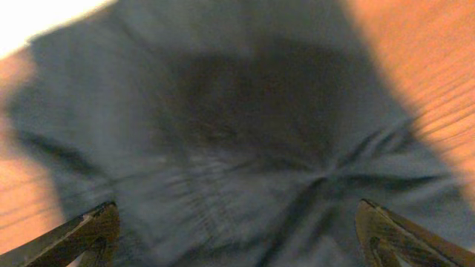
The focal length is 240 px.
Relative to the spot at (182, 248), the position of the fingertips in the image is higher.
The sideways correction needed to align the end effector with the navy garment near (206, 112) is 2.4 centimeters left.
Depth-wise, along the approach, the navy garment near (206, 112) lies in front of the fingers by 11.5 centimeters.
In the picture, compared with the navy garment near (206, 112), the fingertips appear lower.
